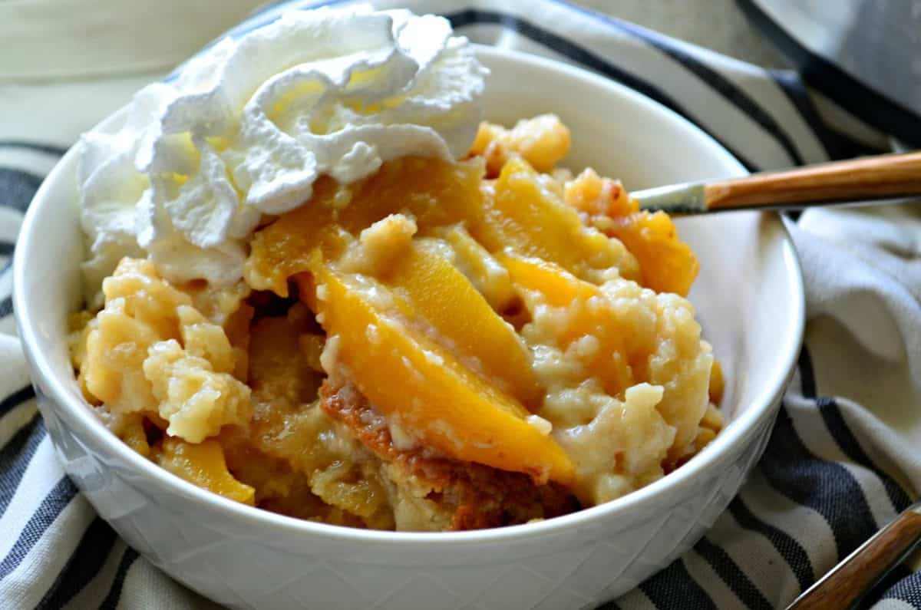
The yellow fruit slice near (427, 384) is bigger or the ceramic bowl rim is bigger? The ceramic bowl rim.
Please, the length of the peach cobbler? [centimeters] ~11.5 centimetres.
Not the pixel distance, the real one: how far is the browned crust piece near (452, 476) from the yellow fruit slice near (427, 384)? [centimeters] ~1.8 centimetres.
